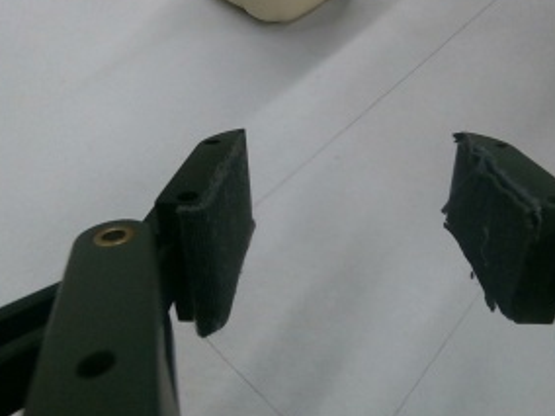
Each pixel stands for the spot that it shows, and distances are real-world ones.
What distance separates pixel (260,110) from pixel (405,6)?
12.2cm
Ranking pixel (352,196) and pixel (405,6) by distance from the camera, which comes out farther?
Pixel (405,6)
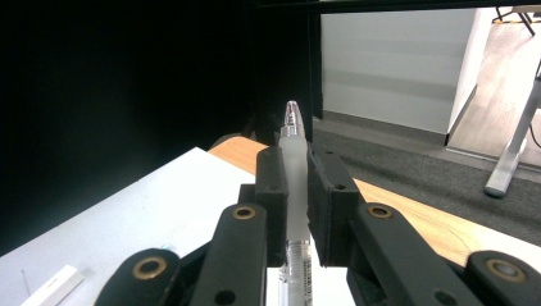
What distance separates pixel (240,124) from pixel (39,128)?
82.0cm
Ranking pixel (442,168) and pixel (36,249) by distance from the camera, which comes out farther?
Pixel (442,168)
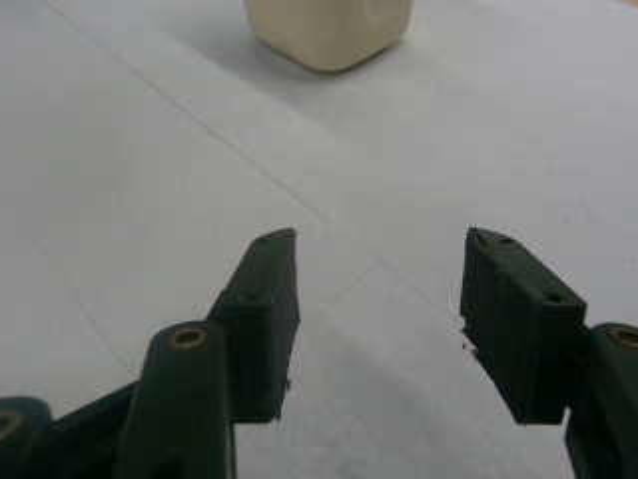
What distance separates pixel (66,236) from pixel (319,410)?
12.6cm
Ranking pixel (170,314) and pixel (264,112) by distance from the camera, which comes out farther?
Pixel (264,112)
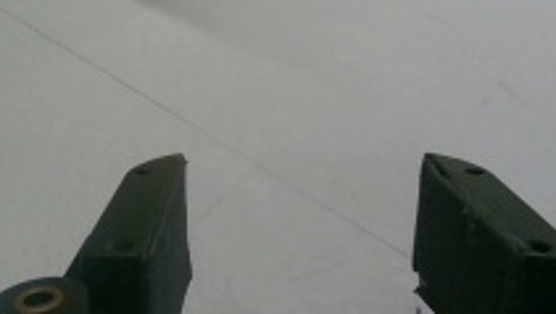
What distance separates pixel (230,56) from pixel (214,154)?
5.3cm
Ranking pixel (83,183) and pixel (264,93) by distance from the camera, which comes out farther?
Pixel (264,93)
